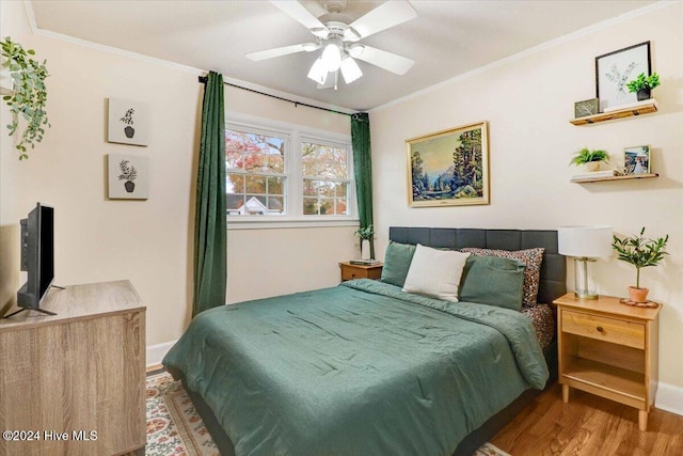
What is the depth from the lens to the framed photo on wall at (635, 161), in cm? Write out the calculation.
Edge pixels: (637, 146), (637, 174)
True size across the view ≈ 19.5 cm
Size in the image = 174 - 146 = 28 px
Focal length ≈ 330 px
Depth = focal length × true size / size in the image = 330 × 19.5 / 28 = 229.8 cm
